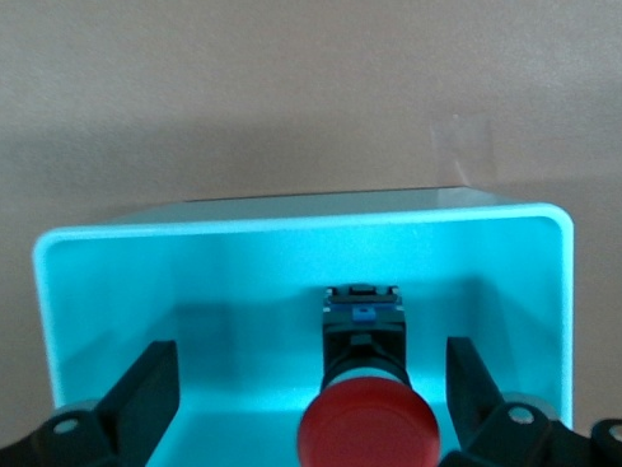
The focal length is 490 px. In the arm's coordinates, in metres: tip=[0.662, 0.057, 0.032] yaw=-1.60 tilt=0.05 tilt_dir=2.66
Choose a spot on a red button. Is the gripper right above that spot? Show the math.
Red button: at (369, 423)
Going straight down, the gripper lands at: (316, 337)
Error right in the picture ≈ 0.018 m
Error up in the picture ≈ -0.006 m
Picture right, in the arm's axes = (cos(yaw), sin(yaw)) = (cos(-1.60), sin(-1.60)) = (-0.029, -1.000)
Picture up, in the arm's axes = (-sin(yaw), cos(yaw)) = (1.000, -0.029)
Move = error right · picture right + error up · picture up = 0.018 · (-0.029, -1.000) + (-0.006) · (1.000, -0.029) = (-0.007, -0.018) m
Goal = tip + move = (0.662, 0.057) + (-0.007, -0.018) = (0.655, 0.039) m
Distance to move = √((-0.007)² + (-0.018)²) = 0.019 m
Lined up (within 0.02 m)? 0.019 < 0.02, so yes
